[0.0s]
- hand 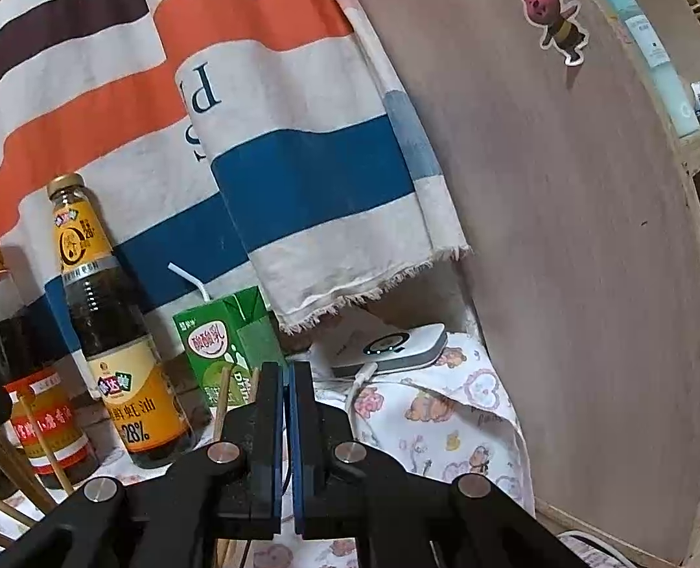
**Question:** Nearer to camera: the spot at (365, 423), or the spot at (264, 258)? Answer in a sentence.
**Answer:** Between the spot at (264, 258) and the spot at (365, 423), the nearer to the camera turns out to be the spot at (264, 258).

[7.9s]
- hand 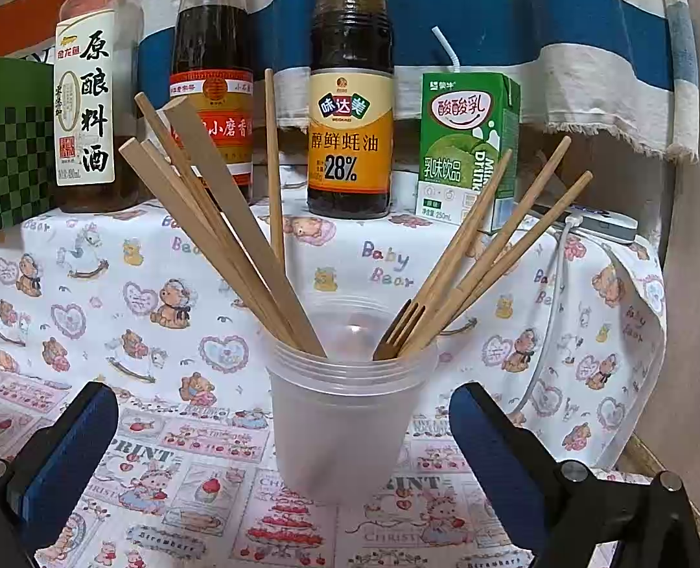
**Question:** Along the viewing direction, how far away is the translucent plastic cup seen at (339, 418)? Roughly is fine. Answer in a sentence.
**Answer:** The camera sees the translucent plastic cup seen at (339, 418) at a depth of 18cm.

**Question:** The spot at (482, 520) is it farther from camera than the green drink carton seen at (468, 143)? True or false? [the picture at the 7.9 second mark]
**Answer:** false

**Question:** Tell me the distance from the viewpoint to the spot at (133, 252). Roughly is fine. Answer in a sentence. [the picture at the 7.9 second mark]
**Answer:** The camera depth at the spot at (133, 252) is 24cm.

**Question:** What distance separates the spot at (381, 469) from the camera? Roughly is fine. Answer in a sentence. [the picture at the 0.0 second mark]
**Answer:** The spot at (381, 469) is at a depth of 8cm.

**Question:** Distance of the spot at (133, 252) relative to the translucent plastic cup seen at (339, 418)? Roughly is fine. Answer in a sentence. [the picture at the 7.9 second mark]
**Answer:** The segment joining the translucent plastic cup seen at (339, 418) and the spot at (133, 252) has a length of 18cm.

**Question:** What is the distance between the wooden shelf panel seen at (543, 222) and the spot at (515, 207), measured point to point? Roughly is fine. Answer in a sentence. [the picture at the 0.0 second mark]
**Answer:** The distance separating the wooden shelf panel seen at (543, 222) and the spot at (515, 207) is roughly 2cm.

